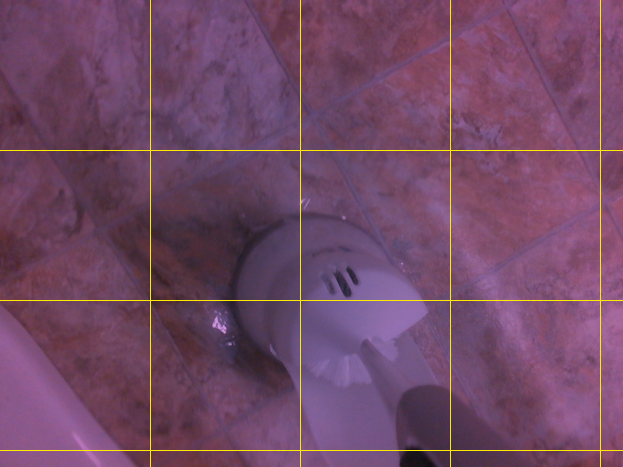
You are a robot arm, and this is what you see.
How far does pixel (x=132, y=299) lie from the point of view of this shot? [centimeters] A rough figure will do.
21
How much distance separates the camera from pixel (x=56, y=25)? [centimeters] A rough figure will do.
20
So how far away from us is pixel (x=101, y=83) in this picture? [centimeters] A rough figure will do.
20
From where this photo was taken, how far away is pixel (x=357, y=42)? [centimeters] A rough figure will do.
21
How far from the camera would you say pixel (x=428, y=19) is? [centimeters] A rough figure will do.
22
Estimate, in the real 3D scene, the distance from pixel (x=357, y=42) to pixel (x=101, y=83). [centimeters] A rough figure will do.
9
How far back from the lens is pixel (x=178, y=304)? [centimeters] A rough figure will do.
21
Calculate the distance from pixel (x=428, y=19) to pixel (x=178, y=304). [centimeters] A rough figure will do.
14
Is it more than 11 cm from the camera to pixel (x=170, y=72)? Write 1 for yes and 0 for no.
1
